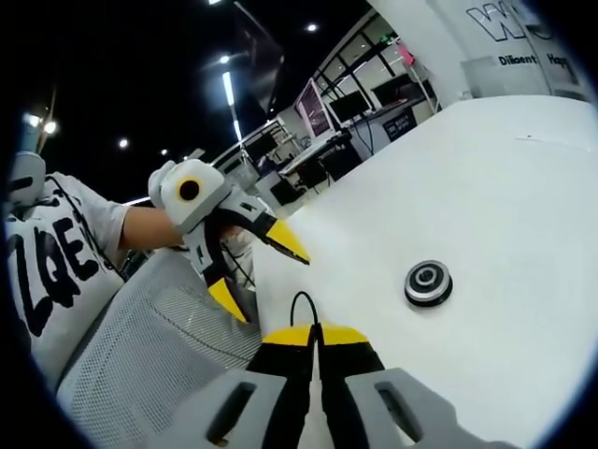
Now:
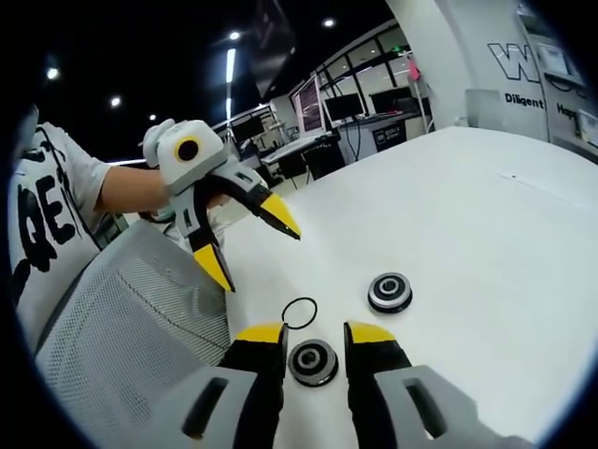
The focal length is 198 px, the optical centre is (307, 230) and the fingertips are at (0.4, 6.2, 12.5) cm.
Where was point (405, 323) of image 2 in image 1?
[447, 314]
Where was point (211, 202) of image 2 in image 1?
[224, 234]
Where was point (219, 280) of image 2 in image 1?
[234, 312]
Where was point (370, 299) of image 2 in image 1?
[407, 294]
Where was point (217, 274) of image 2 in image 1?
[231, 307]
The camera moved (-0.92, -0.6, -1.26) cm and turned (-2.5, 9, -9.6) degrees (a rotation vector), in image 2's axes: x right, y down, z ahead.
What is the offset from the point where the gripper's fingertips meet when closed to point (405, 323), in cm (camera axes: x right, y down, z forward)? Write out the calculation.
Same point in image 1: (447, 314)
Lens distortion: too large to triangulate
Depth ≈ 15.1 cm
Right of the camera ≈ 9.0 cm
Down from the camera ≈ 8.5 cm
From the fingertips = (right, down, depth) - fingertips = (9.0, 8.5, 15.1) - (0.4, 6.2, 12.5) = (8.6, 2.3, 2.6) cm
If I closed now, would that point be between the fingertips? no
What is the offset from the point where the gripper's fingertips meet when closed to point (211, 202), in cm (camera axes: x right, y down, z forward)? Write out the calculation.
Same point in image 1: (224, 234)
Lens distortion: too large to triangulate
Depth ≈ 23.2 cm
Right of the camera ≈ -12.4 cm
Down from the camera ≈ -3.6 cm
From the fingertips = (right, down, depth) - fingertips = (-12.4, -3.6, 23.2) - (0.4, 6.2, 12.5) = (-12.8, -9.8, 10.7) cm
If I closed now, would that point be between the fingertips? no
